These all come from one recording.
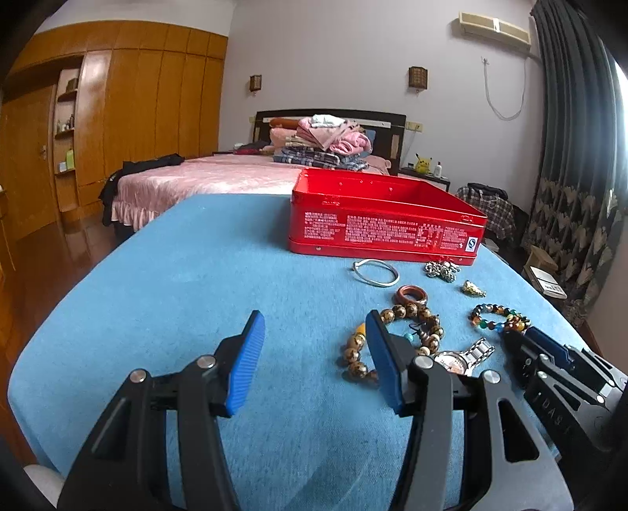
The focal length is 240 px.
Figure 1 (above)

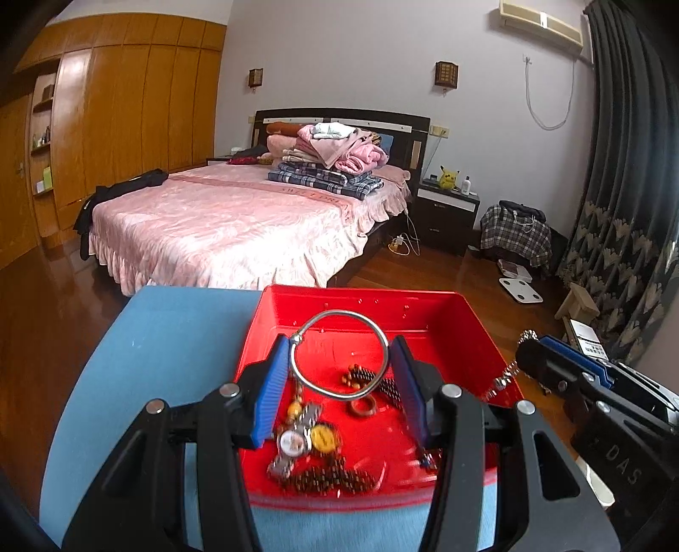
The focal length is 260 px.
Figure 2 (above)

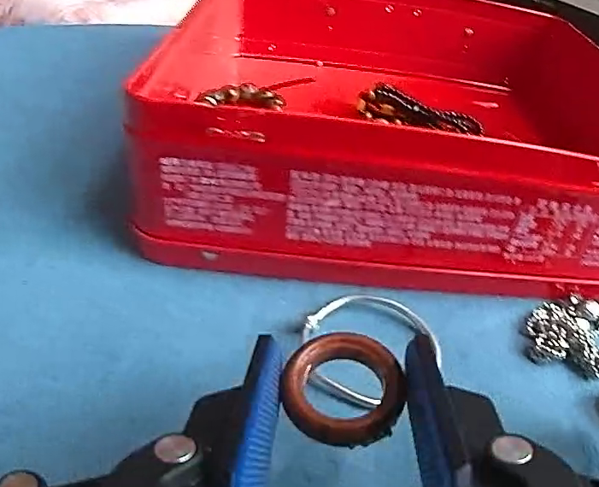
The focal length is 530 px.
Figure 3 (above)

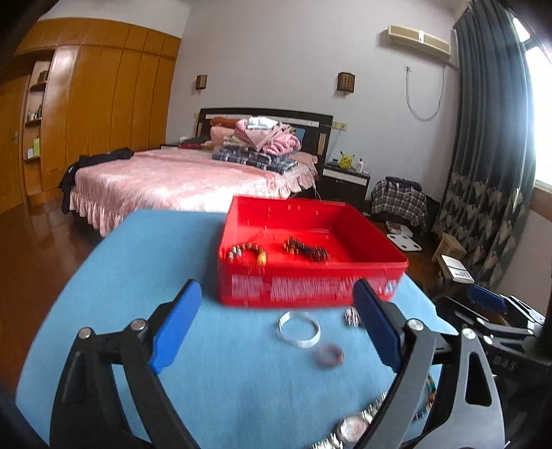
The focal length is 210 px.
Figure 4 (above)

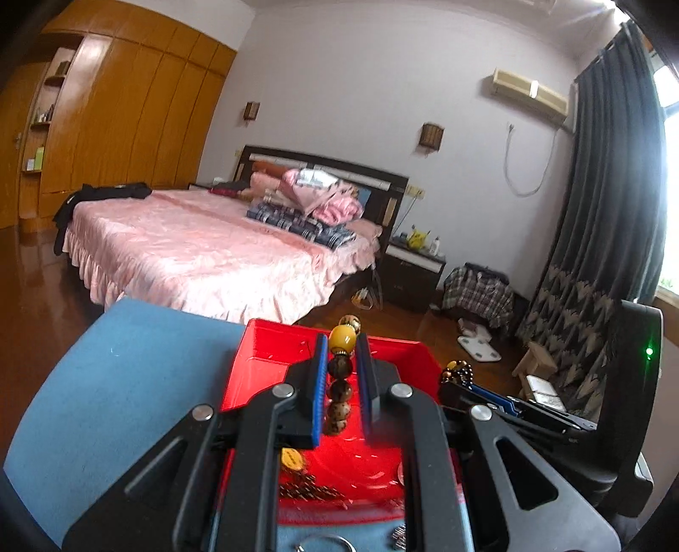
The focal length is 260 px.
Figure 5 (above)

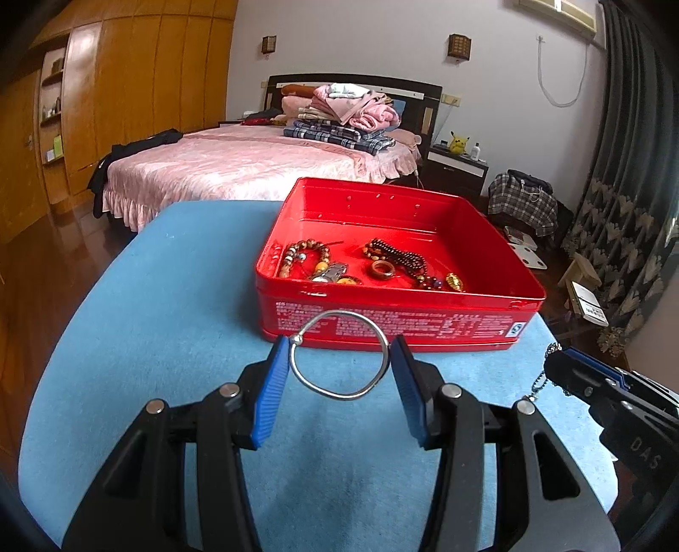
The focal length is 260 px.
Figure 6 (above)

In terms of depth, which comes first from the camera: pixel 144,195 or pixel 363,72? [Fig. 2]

Pixel 144,195

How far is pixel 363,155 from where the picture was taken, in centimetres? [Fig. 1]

215.2cm

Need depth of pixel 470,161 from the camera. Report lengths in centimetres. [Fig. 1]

189.1cm

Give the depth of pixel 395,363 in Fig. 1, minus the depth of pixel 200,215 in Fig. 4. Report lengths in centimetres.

-39.4cm

